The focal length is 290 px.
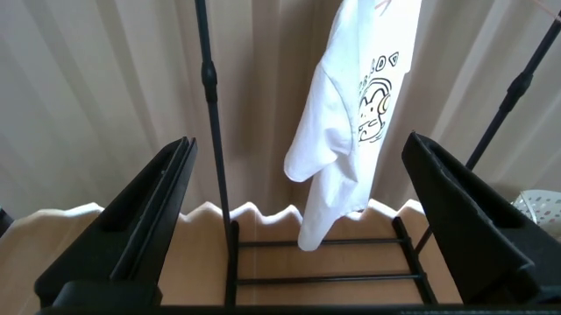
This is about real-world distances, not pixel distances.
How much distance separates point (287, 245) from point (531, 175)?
45.58 inches

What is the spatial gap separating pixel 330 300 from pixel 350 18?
1.01 m

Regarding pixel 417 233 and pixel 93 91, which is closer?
pixel 93 91

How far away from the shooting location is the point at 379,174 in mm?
1277

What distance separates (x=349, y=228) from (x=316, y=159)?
0.91 metres

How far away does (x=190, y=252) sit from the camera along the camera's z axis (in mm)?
1232

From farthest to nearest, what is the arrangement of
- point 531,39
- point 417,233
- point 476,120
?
1. point 417,233
2. point 476,120
3. point 531,39

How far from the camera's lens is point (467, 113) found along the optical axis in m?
1.06

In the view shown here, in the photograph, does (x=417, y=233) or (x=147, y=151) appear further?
(x=417, y=233)

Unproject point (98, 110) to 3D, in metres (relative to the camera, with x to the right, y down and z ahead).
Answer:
(-0.608, -0.157, 0.967)

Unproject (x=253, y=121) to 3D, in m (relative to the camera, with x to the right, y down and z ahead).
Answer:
(-0.087, -0.127, 1.023)

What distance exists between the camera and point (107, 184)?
48.20 inches

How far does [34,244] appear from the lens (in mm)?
1237

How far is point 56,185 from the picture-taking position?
1198mm

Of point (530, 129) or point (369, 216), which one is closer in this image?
point (530, 129)

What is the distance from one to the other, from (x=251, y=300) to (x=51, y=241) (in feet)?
3.05

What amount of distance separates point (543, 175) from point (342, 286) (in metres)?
1.07

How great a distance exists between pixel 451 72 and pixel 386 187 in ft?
1.95

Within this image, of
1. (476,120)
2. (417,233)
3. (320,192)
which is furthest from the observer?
(417,233)

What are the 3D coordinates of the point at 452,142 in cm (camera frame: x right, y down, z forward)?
(70.3, -6.0, 115.5)

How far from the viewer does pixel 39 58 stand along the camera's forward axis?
82.5cm

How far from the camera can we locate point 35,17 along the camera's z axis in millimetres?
752

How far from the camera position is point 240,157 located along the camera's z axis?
3.776ft
